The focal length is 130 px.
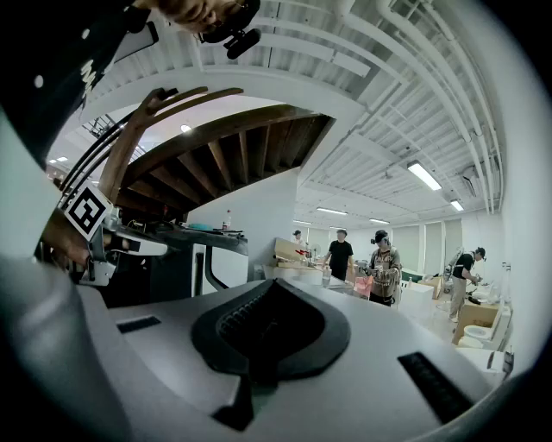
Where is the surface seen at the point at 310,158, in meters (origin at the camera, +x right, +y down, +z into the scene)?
(0.501, -0.943, 1.910)

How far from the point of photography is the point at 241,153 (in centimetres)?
128.8

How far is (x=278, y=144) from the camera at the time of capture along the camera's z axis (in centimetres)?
151.6

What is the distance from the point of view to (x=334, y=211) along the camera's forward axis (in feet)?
14.345

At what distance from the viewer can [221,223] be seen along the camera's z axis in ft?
6.533

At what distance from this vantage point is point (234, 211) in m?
2.058

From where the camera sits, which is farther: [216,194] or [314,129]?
[216,194]

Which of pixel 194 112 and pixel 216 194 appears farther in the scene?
pixel 216 194

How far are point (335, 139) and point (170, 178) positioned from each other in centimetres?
200.8

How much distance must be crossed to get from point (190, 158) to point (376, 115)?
1857 millimetres

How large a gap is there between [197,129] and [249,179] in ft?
4.320

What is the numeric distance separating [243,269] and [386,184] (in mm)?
3524

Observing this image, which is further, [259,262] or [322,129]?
[259,262]

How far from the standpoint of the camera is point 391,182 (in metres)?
2.418

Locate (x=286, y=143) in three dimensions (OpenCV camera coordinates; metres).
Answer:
(0.123, -1.060, 1.699)

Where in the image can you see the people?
[339, 254]

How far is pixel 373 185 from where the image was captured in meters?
2.758

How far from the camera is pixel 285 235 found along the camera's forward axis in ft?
7.364
